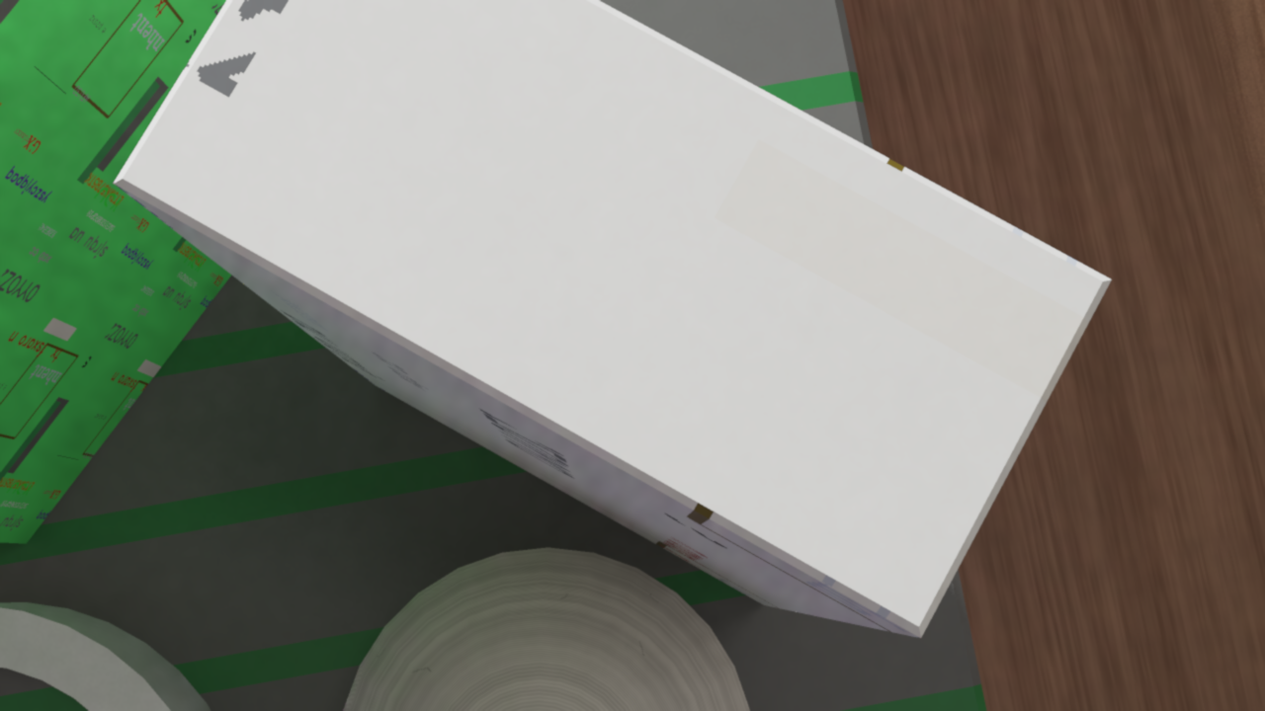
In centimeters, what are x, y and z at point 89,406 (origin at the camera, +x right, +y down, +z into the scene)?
(-10.0, 0.9, 30.4)

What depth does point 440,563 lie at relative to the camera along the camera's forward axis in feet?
1.057

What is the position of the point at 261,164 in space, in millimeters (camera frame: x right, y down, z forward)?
(-36, -18, 158)

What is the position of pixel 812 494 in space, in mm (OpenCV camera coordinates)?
(17, 13, 154)

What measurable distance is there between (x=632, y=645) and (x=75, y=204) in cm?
10.8

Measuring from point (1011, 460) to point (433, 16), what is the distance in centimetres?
7.0

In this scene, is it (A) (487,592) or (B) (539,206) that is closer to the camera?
(B) (539,206)

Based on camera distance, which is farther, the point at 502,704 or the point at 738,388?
the point at 502,704

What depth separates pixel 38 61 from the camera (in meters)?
0.209

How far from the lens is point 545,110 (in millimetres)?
159

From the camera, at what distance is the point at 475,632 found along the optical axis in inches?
10.21

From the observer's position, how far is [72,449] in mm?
311

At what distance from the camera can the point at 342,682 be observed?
0.319 meters

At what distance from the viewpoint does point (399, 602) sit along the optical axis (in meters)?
0.321

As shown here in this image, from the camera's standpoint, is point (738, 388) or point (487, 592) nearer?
point (738, 388)

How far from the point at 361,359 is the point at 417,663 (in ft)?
0.171

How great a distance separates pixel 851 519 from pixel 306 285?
0.184ft

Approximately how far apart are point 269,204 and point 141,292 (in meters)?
0.144

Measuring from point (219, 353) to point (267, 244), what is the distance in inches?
6.99

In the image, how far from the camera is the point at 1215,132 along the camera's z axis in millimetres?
1159

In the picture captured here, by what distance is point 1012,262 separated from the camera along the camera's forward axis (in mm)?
157
